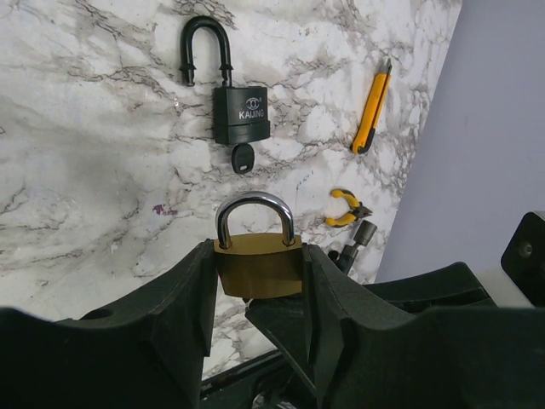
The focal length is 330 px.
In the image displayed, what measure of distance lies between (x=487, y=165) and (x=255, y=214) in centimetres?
53.8

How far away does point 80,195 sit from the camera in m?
0.234

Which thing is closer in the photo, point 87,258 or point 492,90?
point 87,258

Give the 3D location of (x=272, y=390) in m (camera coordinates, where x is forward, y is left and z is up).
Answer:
(0.521, 0.005, -0.286)

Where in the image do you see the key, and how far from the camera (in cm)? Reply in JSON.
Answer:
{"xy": [242, 158], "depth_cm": 31.5}

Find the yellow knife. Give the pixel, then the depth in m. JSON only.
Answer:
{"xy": [372, 111], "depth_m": 0.492}

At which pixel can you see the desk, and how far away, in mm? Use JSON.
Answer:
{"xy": [85, 128], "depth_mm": 224}

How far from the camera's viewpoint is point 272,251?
129mm

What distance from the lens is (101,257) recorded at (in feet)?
0.850

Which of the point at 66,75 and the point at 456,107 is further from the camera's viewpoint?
the point at 456,107

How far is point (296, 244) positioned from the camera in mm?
136

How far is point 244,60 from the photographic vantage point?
30.7cm

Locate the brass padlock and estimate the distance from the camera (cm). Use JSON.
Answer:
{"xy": [261, 271], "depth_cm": 12.8}

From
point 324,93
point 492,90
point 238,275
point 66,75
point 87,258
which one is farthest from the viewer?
point 492,90

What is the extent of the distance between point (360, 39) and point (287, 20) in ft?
0.497

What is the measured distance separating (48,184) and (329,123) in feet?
1.081

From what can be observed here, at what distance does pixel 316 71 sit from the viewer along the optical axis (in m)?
0.390

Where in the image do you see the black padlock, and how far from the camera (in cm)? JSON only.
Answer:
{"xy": [241, 115], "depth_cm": 28.9}

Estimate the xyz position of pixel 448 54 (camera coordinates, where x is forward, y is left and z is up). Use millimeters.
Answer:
(713, -373, 332)

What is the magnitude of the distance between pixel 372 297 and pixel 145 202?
0.758 ft

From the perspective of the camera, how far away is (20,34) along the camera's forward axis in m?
0.185

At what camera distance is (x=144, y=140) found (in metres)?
0.257
